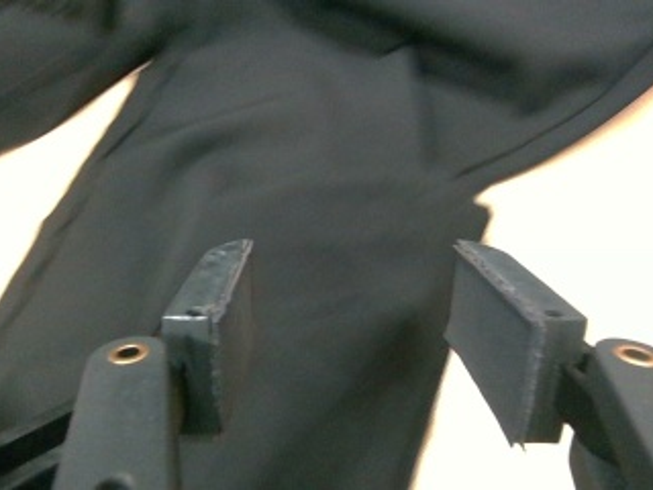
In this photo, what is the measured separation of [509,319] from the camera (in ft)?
0.251

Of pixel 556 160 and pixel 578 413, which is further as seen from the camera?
pixel 556 160

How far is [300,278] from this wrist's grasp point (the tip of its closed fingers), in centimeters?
7.3

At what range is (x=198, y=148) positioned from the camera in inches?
8.97

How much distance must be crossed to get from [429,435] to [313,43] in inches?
8.15

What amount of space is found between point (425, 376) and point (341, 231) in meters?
0.069

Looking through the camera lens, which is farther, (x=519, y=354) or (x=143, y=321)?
(x=143, y=321)

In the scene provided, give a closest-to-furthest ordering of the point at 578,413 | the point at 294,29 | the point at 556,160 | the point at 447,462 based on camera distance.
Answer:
1. the point at 578,413
2. the point at 447,462
3. the point at 556,160
4. the point at 294,29

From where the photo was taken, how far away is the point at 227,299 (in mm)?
77

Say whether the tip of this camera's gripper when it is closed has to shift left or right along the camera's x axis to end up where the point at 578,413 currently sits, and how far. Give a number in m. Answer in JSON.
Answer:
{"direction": "right", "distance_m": 0.032}

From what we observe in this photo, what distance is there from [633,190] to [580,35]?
93 millimetres

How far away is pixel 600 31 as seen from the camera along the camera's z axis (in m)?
0.223

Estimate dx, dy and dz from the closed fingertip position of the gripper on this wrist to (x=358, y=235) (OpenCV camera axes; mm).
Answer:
(8, -10, 78)

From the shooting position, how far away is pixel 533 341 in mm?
70

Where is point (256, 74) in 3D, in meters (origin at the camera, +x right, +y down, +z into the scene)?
(-0.039, -0.095, 0.246)

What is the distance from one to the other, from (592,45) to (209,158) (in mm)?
197

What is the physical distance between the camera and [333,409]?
0.156 m

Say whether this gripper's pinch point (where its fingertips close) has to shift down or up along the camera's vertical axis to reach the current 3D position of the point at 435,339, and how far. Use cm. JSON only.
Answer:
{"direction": "down", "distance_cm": 2.8}

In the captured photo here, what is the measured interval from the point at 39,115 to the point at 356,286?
21.8 centimetres

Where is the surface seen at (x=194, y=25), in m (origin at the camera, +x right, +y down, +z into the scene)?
(-0.081, -0.134, 0.268)

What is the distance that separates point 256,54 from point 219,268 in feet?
0.658

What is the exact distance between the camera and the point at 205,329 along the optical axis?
0.069 metres

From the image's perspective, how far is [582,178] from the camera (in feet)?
0.614

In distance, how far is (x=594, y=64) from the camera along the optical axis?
0.213m

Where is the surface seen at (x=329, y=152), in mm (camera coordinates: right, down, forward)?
(1, -45, 215)

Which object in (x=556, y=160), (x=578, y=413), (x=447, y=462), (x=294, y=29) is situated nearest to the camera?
(x=578, y=413)

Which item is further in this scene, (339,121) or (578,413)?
(339,121)
